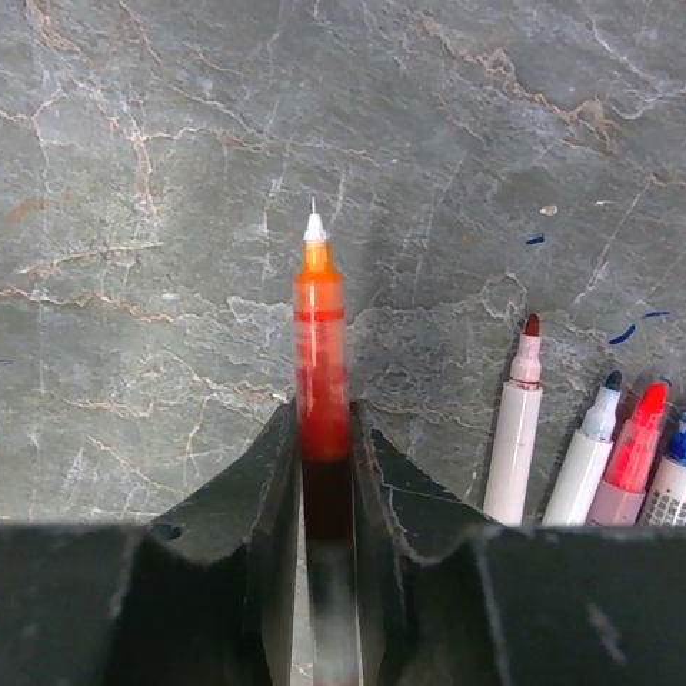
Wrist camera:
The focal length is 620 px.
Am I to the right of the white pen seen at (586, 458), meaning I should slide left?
No

